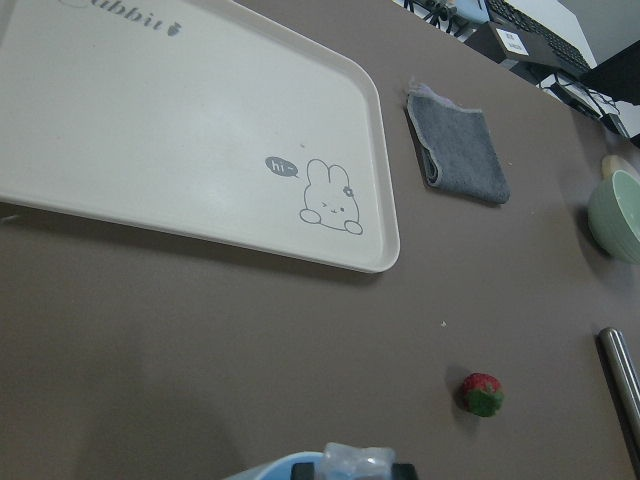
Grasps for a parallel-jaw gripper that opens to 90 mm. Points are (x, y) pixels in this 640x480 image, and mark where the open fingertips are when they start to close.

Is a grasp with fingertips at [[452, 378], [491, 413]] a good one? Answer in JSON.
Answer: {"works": true}

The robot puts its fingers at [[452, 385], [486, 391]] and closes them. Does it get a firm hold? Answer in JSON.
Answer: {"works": true}

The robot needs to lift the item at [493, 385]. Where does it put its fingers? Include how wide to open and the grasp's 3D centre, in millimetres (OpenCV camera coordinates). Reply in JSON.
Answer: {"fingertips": [[471, 444], [484, 363]], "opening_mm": 71, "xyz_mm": [125, 126, 369]}

